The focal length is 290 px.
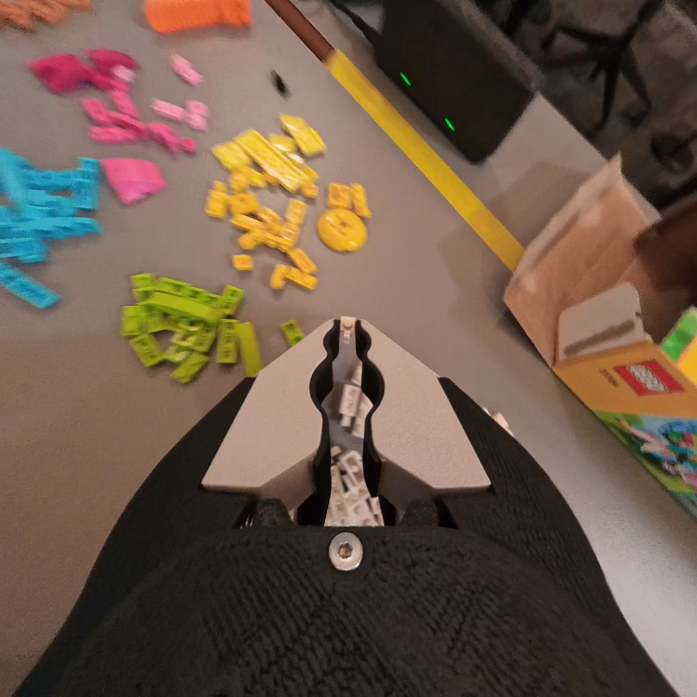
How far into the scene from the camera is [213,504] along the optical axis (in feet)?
0.201

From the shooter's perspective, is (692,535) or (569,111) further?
(569,111)

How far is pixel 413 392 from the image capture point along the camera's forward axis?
9.0cm

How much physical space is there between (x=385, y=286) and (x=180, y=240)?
12.5cm

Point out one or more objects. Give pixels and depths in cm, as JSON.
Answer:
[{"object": "open lego box", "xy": [603, 339], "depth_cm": 16.5}, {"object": "yellow tape strip", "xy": [422, 158], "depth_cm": 22.6}, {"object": "black case", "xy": [452, 75], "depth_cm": 20.6}]

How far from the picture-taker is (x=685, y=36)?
6.532 feet

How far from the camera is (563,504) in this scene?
0.200ft

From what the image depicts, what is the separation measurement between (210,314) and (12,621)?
0.143 metres

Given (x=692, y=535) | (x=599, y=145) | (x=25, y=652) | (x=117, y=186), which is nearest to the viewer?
(x=25, y=652)

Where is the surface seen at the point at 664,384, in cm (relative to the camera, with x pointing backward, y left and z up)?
(-14.7, -15.9, -1.8)

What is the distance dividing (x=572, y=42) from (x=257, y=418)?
265.7cm

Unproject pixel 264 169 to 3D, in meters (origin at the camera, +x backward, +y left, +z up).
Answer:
(-0.188, 0.054, 0.115)

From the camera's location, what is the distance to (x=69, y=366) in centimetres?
14.1

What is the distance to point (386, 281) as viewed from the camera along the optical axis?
19.0 centimetres

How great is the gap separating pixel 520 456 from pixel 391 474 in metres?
0.031

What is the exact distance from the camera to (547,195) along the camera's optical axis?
0.798 ft

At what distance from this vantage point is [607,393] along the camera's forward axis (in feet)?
0.574

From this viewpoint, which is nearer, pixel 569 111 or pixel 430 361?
pixel 430 361
